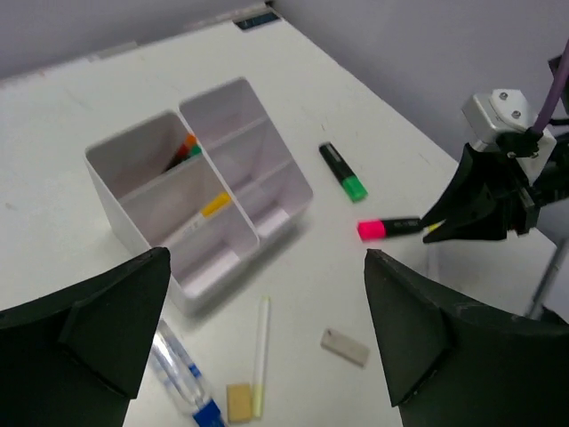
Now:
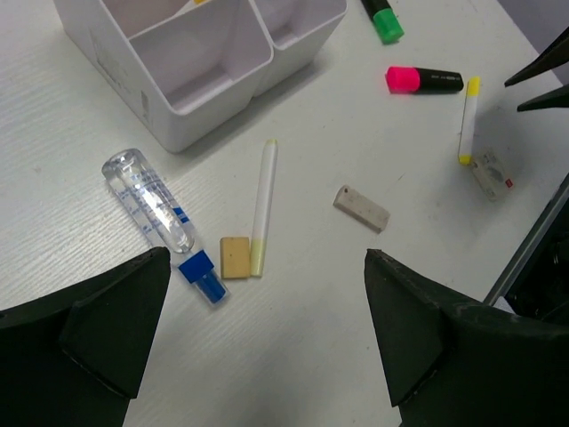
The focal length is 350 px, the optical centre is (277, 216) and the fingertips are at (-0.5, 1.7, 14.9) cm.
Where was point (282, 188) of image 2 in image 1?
[276, 335]
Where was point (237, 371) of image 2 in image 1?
out of view
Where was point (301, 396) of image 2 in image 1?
out of view
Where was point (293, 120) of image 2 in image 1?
[283, 276]
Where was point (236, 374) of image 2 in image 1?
out of view
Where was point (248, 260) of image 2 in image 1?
[250, 403]
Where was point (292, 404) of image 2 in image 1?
out of view
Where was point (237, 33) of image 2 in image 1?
[234, 225]
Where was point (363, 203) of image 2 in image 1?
[345, 342]
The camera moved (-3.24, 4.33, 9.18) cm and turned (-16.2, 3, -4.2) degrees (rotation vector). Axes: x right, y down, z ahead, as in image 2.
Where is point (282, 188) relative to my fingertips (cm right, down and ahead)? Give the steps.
In image 1: (276, 335)
Lens distortion: small
Without the rotation = (276, 335) rotated by (16.2, -3, 4.2) degrees = (253, 231)
Disparity in y = 231 − 188 = 43 px
Pixels from centre = 231 − 216 = 15 px
Depth = (focal length × move down − pixels from centre × move ahead) ÷ disparity = (350 × 4.33 − 15 × 9.18) ÷ 43 = (1515.5 − 137.7) ÷ 43 = 1377.8 ÷ 43 = 32.0 cm
Right of the camera = (x − centre x) × depth ÷ focal length = (282 − 277) × 32.0 ÷ 350 = 0.5 cm
Down from the camera = (y − centre y) × depth ÷ focal length = (188 − 216) × 32.0 ÷ 350 = -2.6 cm
Offset = (right, down, depth) − fingertips = (0.5, -2.6, 32.0) − (-0.5, 1.7, 14.9) = (1.0, -4.3, 17.1) cm
Would the fingertips close on that exact spot? no
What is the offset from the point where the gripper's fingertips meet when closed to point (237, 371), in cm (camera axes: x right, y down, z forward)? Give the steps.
In image 1: out of view, so can't triangulate
Depth by eye ≈ 26.9 cm
Right of the camera = (x − centre x) × depth ÷ focal length = (237 − 277) × 26.9 ÷ 350 = -3.1 cm
Down from the camera = (y − centre y) × depth ÷ focal length = (371 − 216) × 26.9 ÷ 350 = 11.9 cm
Offset = (right, down, depth) − fingertips = (-3.1, 11.9, 26.9) − (-0.5, 1.7, 14.9) = (-2.6, 10.2, 12.0) cm
Would the fingertips close on that exact spot? no
